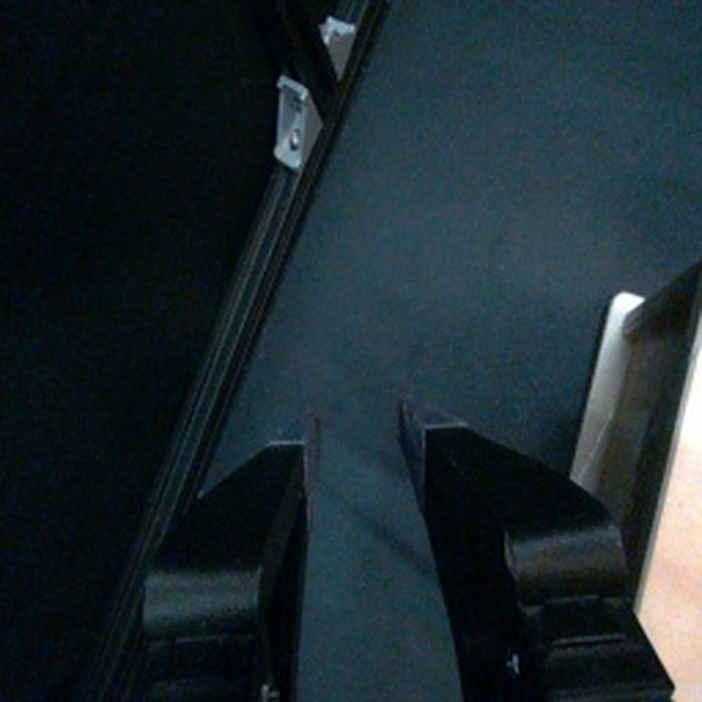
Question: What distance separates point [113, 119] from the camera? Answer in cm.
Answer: 21.8 cm

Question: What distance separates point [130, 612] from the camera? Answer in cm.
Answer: 33.3 cm

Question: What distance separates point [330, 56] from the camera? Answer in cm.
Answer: 32.8 cm

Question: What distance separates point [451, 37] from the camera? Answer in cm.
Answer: 34.0 cm

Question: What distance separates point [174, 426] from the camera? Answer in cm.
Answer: 34.1 cm

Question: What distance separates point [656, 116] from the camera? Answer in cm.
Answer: 29.6 cm

